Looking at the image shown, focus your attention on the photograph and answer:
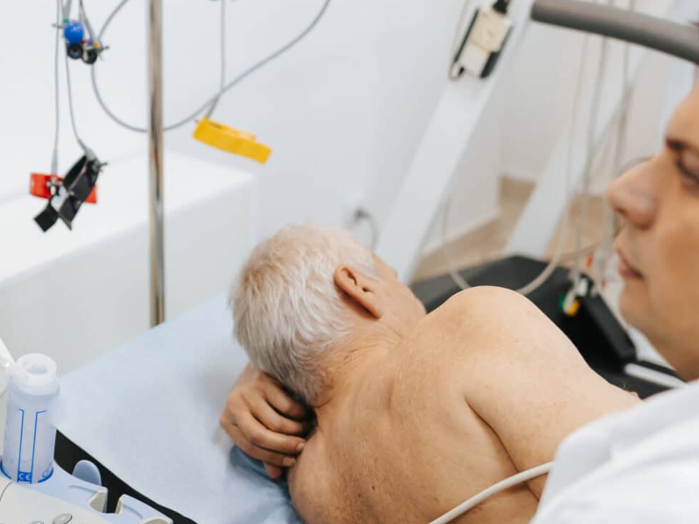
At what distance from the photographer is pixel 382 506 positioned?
4.41 ft

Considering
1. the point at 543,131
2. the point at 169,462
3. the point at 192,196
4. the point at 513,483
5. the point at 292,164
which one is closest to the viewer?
the point at 513,483

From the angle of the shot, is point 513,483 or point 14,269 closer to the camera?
point 513,483

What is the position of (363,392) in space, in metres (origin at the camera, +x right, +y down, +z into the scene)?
(0.01, 0.17, 1.41)

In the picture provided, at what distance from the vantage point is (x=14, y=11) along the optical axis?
1.87 metres

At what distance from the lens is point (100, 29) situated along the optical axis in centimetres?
204

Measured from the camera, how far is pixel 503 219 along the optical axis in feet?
12.8

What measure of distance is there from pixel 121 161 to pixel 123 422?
719mm

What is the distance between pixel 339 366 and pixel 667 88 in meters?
1.54

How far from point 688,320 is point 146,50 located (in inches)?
53.8

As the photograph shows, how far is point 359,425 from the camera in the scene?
139 centimetres

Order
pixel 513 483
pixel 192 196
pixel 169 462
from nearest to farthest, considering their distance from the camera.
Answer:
pixel 513 483 → pixel 169 462 → pixel 192 196

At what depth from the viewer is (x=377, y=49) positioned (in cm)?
294

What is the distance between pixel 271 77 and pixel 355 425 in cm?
136

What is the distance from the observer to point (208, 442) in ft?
5.24

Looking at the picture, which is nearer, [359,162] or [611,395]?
[611,395]

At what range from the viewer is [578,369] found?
1289 mm

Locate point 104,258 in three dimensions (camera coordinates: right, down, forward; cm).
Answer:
(-41, -1, 180)

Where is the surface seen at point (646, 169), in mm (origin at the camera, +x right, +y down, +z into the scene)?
(212, -67, 852)

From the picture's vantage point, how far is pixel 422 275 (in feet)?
11.2

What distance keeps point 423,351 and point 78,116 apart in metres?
1.03

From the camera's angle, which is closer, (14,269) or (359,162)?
(14,269)

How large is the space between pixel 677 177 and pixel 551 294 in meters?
1.94
